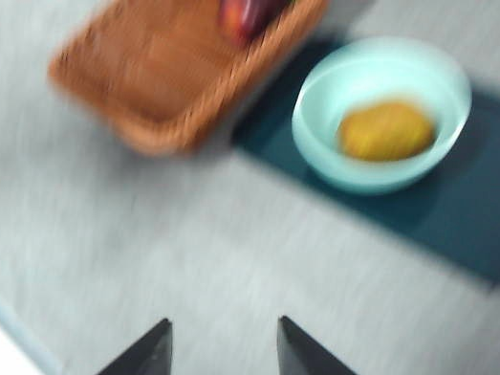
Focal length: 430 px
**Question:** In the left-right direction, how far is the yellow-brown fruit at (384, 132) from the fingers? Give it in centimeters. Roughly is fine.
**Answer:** right: 12 cm

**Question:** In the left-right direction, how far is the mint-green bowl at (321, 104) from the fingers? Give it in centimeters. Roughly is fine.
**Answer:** right: 8 cm

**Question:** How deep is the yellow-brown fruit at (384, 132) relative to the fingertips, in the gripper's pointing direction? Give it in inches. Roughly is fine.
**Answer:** 9 in

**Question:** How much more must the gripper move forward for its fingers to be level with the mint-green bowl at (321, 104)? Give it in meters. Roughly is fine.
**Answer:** 0.27 m

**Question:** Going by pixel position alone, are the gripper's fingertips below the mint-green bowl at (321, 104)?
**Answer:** yes

